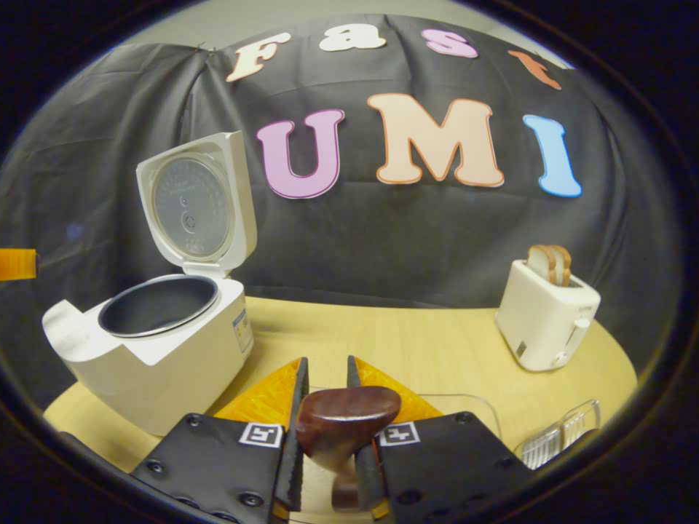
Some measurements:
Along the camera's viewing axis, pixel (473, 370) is 33 cm out.
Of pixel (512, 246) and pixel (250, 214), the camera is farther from pixel (512, 246).
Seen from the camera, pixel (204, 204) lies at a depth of 30 cm.
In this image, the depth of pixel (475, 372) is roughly 32 cm.
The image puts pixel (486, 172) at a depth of 53 cm.
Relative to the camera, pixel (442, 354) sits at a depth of 39 cm.
